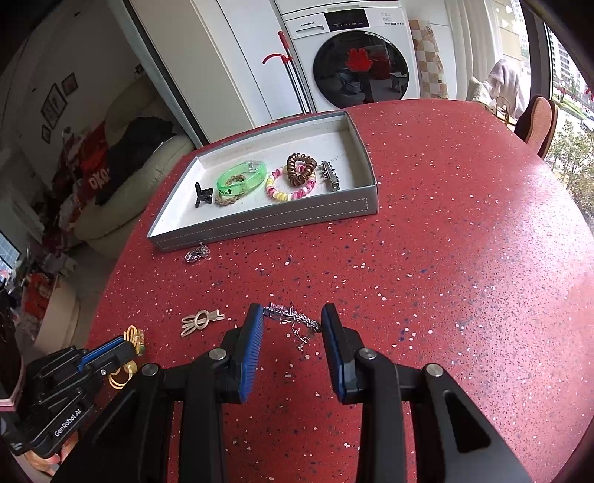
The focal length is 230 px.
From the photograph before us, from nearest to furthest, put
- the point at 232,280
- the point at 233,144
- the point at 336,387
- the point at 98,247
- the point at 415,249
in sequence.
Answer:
the point at 336,387 < the point at 415,249 < the point at 232,280 < the point at 233,144 < the point at 98,247

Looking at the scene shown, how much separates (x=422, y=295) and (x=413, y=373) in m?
0.104

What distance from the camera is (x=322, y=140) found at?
1.083ft

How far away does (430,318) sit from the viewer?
142mm

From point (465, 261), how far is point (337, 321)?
14.3 centimetres

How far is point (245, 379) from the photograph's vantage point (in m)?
0.071

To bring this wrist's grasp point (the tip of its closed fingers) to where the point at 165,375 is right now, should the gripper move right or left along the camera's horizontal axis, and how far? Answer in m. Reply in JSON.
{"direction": "left", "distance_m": 0.049}

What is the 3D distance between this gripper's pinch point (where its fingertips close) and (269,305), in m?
0.069

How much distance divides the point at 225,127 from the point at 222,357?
1.115 m

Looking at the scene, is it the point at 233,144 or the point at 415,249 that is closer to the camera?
the point at 415,249

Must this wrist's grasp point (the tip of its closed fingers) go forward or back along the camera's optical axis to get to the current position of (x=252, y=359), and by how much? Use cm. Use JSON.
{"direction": "back", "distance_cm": 4.5}

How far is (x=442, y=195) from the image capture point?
0.657 ft

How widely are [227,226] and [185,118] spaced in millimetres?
1028

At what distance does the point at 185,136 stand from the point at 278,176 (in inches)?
41.12

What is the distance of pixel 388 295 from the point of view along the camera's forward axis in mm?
165

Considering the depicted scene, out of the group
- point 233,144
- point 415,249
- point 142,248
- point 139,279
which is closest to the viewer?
point 415,249

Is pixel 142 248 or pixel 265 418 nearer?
pixel 265 418

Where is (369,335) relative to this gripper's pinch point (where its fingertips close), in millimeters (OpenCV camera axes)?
(56, 23, 24)

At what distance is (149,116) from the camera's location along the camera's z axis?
1063 millimetres

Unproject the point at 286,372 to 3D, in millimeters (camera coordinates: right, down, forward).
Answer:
(-4, 89, 156)

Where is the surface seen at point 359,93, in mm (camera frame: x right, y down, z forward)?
(359, -840, 943)

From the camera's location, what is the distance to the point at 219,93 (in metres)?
0.788

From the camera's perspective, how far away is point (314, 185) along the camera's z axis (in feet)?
0.846

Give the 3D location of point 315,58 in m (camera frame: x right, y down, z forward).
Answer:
(0.118, -0.960, 0.817)

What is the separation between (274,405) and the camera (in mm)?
142

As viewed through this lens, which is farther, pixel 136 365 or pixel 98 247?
pixel 98 247

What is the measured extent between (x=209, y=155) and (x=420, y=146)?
36.4 cm
